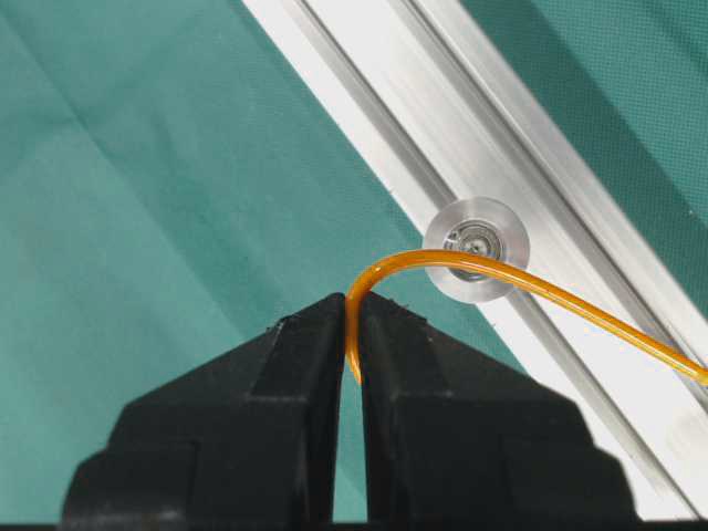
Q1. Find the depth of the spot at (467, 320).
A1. Roughly 28.8cm.

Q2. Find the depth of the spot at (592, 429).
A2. Roughly 25.4cm.

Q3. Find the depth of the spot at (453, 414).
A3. Roughly 8.1cm.

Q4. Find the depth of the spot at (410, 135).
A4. Roughly 25.8cm.

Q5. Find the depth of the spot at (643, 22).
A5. Roughly 25.9cm.

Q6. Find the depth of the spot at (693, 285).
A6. Roughly 26.6cm.

